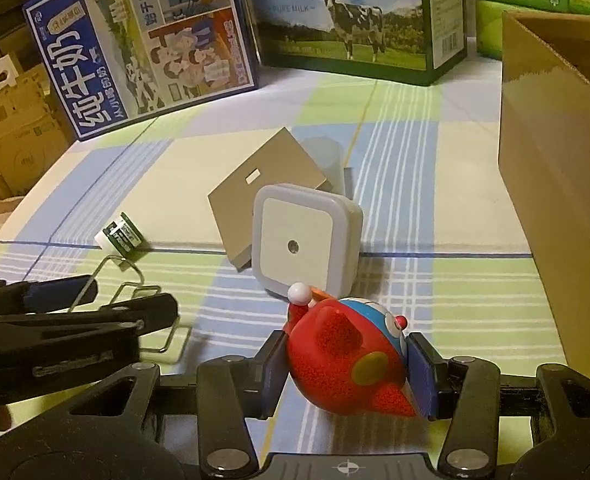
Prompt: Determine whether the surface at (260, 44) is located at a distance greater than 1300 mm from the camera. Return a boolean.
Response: False

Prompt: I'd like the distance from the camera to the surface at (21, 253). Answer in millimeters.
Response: ~366 mm.

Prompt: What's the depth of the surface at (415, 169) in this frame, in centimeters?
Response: ~31.1 cm.

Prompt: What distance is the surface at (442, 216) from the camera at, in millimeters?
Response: ~268 mm.

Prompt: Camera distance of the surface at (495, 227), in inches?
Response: ~9.8 in.

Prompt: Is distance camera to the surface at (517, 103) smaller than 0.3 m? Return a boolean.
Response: True

